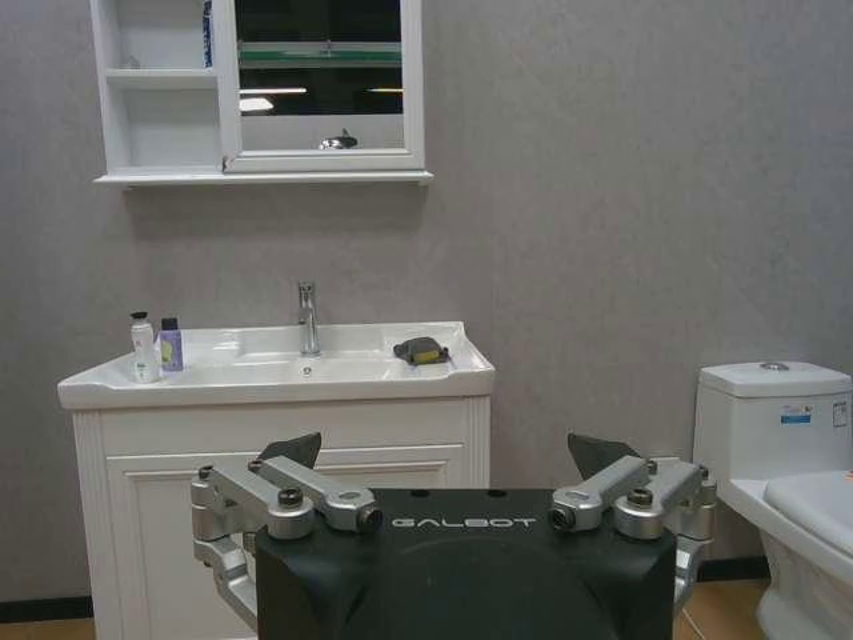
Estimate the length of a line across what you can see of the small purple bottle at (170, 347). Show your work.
True span ≈ 11.5 cm
Edges: (169, 317), (172, 370)
Apparent span = sqrt((172 - 169)^2 + (370 - 317)^2) = 53 px
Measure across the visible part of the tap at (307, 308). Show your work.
True span ≈ 17.5 cm
Edges: (305, 281), (311, 354)
Apparent span = sqrt((311 - 305)^2 + (354 - 281)^2) = 73 px
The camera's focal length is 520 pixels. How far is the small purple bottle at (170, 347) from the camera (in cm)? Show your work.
Distance from the camera = focal length * true span / apparent span = 520 * 11.5 / 53 = 112.8 cm
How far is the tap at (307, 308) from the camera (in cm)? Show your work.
Distance from the camera = focal length * true span / apparent span = 520 * 17.5 / 73 = 124.7 cm
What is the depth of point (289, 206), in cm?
125.9
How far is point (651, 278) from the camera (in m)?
1.324
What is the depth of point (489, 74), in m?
1.238
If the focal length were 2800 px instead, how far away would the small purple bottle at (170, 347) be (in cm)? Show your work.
Distance from the camera = focal length * true span / apparent span = 2800 * 11.5 / 53 = 607.5 cm
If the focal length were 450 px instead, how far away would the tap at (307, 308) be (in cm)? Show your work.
Distance from the camera = focal length * true span / apparent span = 450 * 17.5 / 73 = 107.9 cm
